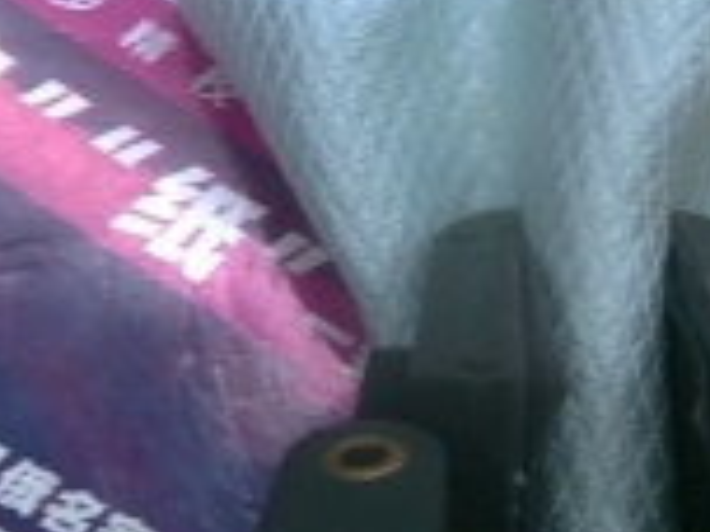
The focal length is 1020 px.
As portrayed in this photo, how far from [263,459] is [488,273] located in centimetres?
3.8

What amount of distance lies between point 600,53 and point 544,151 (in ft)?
0.033

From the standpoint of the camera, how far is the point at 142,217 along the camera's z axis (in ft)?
0.380

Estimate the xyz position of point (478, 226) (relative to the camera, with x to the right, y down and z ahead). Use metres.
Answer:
(0.011, -0.004, 0.091)

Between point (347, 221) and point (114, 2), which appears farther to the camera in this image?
point (114, 2)

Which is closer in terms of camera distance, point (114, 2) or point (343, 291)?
point (343, 291)

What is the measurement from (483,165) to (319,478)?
41 millimetres

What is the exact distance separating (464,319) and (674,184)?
28 millimetres

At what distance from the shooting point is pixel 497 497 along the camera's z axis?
7.2 cm

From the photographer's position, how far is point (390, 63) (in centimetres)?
9.8

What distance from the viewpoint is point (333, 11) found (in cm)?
9.8

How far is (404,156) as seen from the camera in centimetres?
9.7

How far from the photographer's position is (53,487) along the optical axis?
0.105m

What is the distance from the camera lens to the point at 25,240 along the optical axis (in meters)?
0.113

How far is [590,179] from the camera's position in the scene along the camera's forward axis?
0.086 metres

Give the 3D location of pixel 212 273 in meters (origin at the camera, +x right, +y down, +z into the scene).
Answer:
(-0.015, 0.001, 0.115)

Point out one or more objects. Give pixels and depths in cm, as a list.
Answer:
- white quilted paper cloth (558, 63): 9.0 cm

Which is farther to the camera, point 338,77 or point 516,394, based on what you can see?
point 338,77
